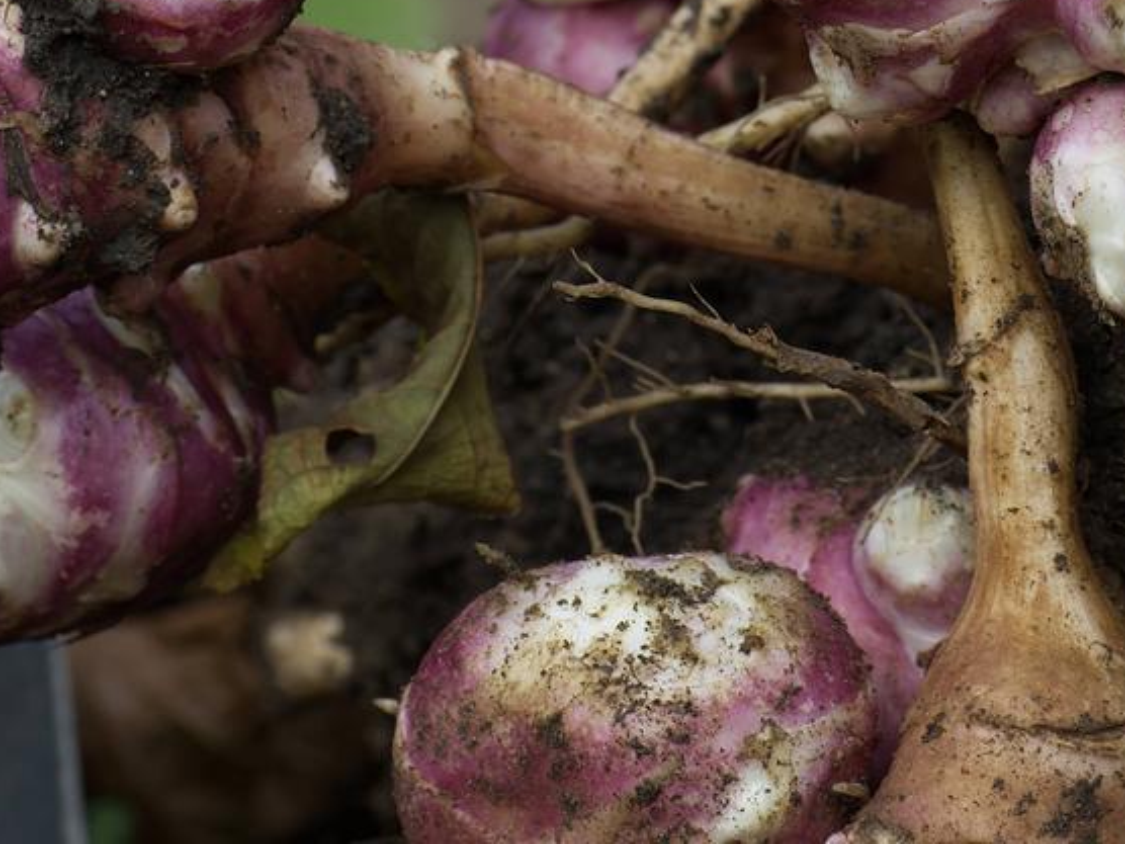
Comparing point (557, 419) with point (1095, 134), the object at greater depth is point (557, 419).
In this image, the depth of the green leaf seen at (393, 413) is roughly 0.424m.
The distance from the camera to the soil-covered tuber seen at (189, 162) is 0.391m.
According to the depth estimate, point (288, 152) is 0.401m from the camera.
